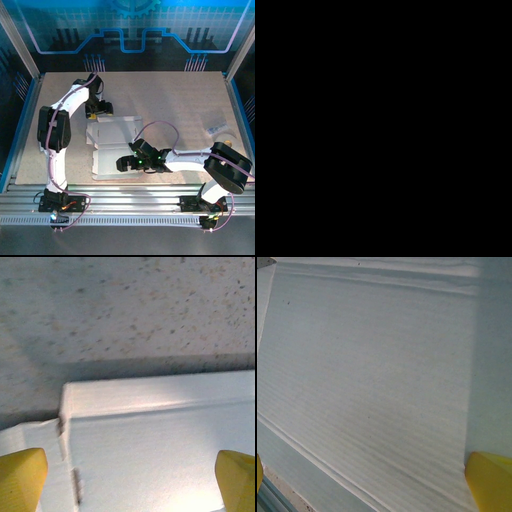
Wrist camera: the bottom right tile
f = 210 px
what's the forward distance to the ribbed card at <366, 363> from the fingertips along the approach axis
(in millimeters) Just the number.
47

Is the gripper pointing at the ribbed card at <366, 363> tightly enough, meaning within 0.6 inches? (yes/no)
no

